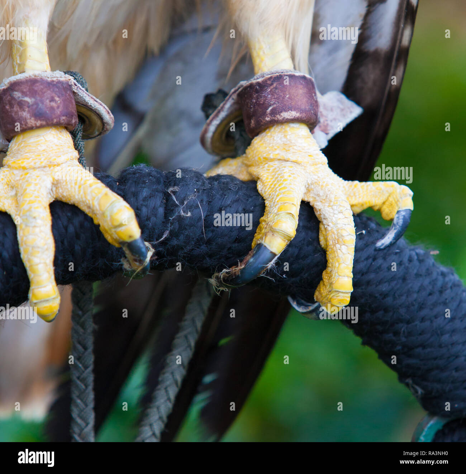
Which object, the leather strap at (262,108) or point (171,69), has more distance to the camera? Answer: point (171,69)
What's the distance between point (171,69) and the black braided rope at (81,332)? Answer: about 13.8 cm
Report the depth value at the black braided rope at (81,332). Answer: about 24.2 cm
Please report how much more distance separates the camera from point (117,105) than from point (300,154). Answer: about 10.4 cm
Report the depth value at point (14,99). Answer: about 19.9 cm
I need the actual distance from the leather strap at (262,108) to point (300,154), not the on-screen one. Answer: about 1.9 cm
